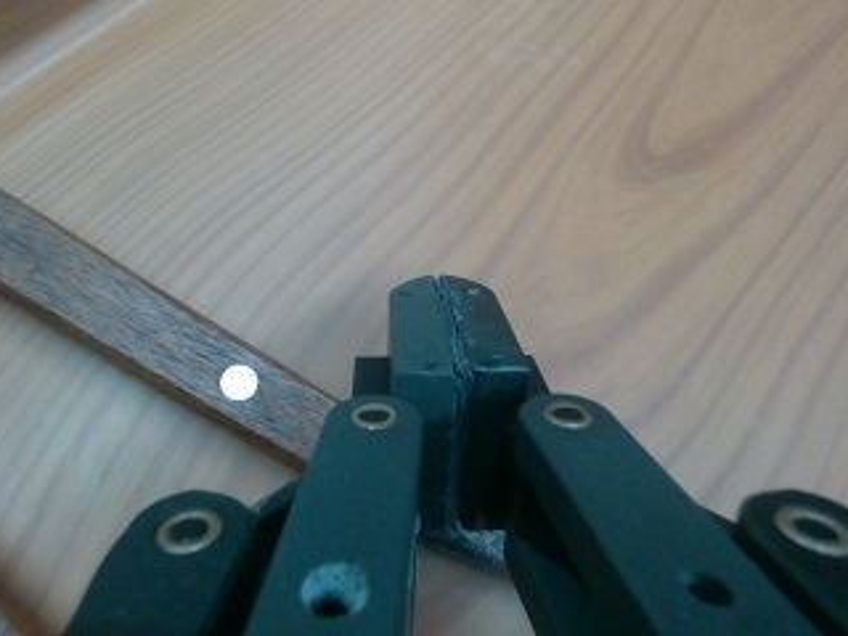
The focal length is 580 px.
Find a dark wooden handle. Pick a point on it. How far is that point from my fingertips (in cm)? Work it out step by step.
Where the fingertips would meet: at (427, 328), depth ≈ 11.2 cm
Dark wooden handle: at (128, 319), depth ≈ 10.3 cm
Ahead = object depth - fingertip depth = 10.3 - 11.2 = -0.9 cm
Right of the fingertips ≈ -5.4 cm
Down from the fingertips ≈ -0.2 cm
Straight-line distance = sqrt(ahead^2 + right^2 + down^2) = sqrt((-0.9)^2 + (-5.4)^2 + (-0.2)^2) = 5.5 cm
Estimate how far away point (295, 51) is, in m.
0.14
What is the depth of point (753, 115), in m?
0.15
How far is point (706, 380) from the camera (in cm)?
12.4
